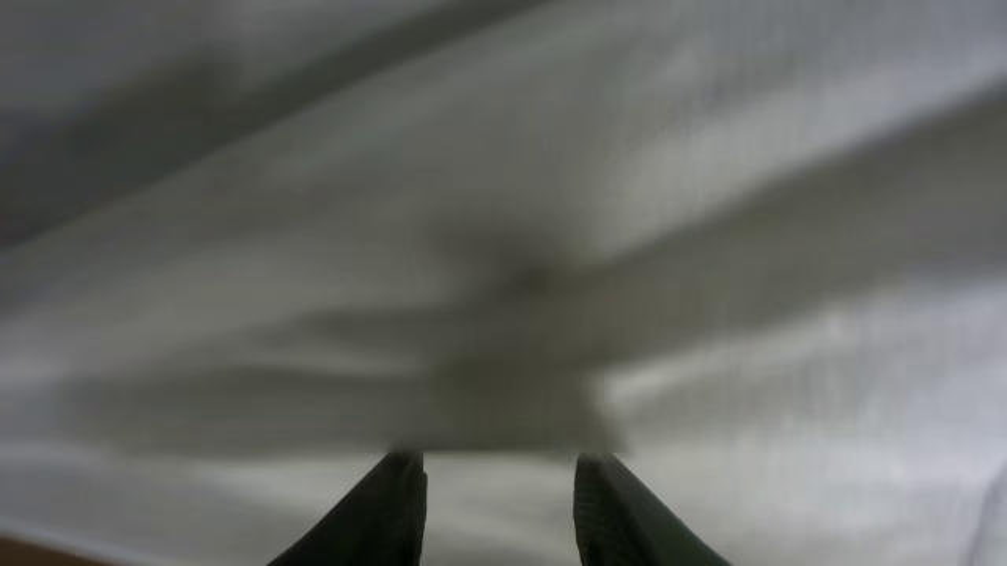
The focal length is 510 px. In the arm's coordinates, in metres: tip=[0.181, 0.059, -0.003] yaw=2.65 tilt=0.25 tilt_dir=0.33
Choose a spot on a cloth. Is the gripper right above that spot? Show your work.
Cloth: at (620, 233)
Going straight down, the gripper lands at: (505, 434)
Gap right in the picture ≈ 0.017 m
Gap up in the picture ≈ 0.047 m
Picture right, in the arm's axes = (cos(yaw), sin(yaw)) = (cos(2.65), sin(2.65)) = (-0.882, 0.472)
Picture up, in the arm's axes = (-sin(yaw), cos(yaw)) = (-0.472, -0.882)
Move = gap right × picture right + gap up × picture up = 0.017 × (-0.882, 0.472) + 0.047 × (-0.472, -0.882) = (-0.037, -0.033) m
Target = tip + move = (0.181, 0.059) + (-0.037, -0.033) = (0.144, 0.026) m
Length of the move = √((-0.037)² + (-0.033)²) = 0.050 m
Lined up (within 0.02 m)? 0.050 ≥ 0.02, so no
